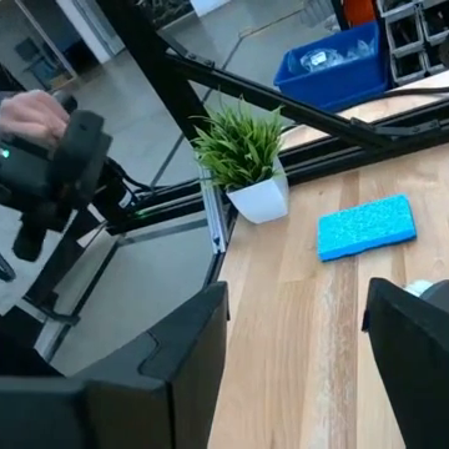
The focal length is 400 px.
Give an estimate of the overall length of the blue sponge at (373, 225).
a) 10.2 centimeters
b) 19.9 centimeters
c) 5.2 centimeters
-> a)
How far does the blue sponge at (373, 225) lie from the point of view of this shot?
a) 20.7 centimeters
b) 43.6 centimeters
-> b)
